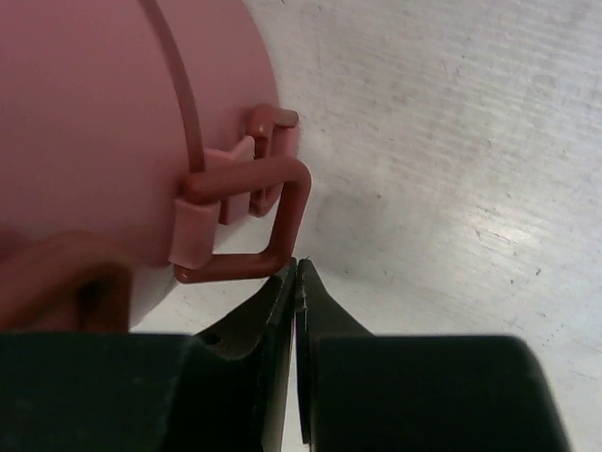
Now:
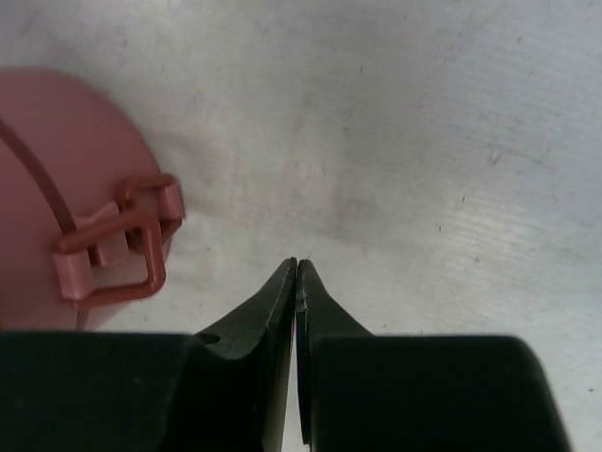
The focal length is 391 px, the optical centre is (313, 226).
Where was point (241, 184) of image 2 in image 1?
[455, 106]
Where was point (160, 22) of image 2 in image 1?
out of view
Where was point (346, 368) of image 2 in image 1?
on the gripper
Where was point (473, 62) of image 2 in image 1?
out of view
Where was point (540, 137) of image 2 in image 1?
out of view
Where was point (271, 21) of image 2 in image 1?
out of view
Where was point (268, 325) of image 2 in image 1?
on the gripper
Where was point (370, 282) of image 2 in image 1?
out of view
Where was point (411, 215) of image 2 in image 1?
out of view
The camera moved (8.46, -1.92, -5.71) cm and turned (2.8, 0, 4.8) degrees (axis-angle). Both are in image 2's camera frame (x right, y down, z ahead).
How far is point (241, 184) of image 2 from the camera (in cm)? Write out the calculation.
In image 1: (455, 106)
Lens distortion: small
Corrected for the turn = (455, 106) rotated by (-2.8, 0, -4.8) degrees = (443, 115)
Disparity in x = 443 - 241 = 202 px
Pixels from centre = 443 - 313 = 130 px
Depth = (focal length * move right - pixels from centre * move ahead) / disparity = (391 * 8.46 - 130 * (-5.71)) / 202 = (3307.86 - (-742.3)) / 202 = 4050.16 / 202 = 20.1 cm
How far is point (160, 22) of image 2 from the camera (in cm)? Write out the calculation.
In image 1: out of view, so can't triangulate
Depth ≈ 18.0 cm
